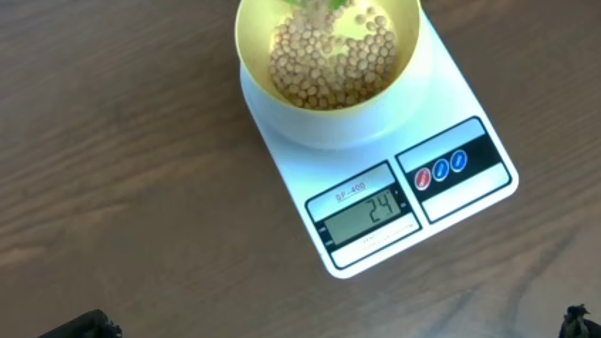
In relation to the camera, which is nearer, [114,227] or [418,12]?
[418,12]

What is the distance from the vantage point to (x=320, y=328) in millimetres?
329

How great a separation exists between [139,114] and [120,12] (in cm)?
10.0

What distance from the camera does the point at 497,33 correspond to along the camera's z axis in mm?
357

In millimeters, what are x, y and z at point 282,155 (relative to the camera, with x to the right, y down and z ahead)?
(-13, -10, 338)

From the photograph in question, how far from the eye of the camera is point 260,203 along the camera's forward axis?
359mm

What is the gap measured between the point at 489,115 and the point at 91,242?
325mm

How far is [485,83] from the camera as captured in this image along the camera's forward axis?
35.0 cm

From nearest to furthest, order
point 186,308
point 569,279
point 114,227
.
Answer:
point 569,279 → point 186,308 → point 114,227

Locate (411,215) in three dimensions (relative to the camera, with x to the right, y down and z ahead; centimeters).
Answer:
(7.9, 3.3, 32.0)

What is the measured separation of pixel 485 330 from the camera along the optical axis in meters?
0.309

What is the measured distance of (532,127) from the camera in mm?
336

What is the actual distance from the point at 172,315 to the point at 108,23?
0.843 feet

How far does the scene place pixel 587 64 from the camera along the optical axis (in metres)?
0.339

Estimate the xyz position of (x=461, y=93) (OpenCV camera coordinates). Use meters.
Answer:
(0.117, -0.055, 0.328)

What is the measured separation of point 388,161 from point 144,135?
0.201 meters

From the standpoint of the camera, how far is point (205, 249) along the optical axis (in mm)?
358

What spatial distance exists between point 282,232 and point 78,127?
195 mm

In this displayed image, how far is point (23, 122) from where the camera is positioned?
411mm

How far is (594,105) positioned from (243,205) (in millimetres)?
278

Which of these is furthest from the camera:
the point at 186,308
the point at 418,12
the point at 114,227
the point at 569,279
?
the point at 114,227

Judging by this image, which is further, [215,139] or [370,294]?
[215,139]

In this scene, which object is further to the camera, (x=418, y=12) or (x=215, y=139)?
(x=215, y=139)
